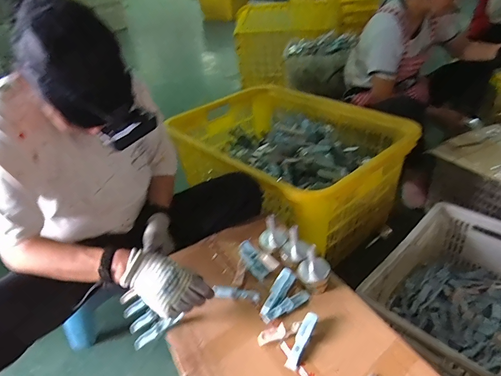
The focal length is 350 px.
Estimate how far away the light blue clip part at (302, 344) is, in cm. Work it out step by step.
Opposite edges: (313, 312), (289, 369)
True span ~ 11.3 cm
Span in the image = sqrt((313 - 289)**2 + (369 - 312)**2) = 62 px
Distance = focal length * true span / span in the image = 350 * 11.3 / 62 = 63.8 cm
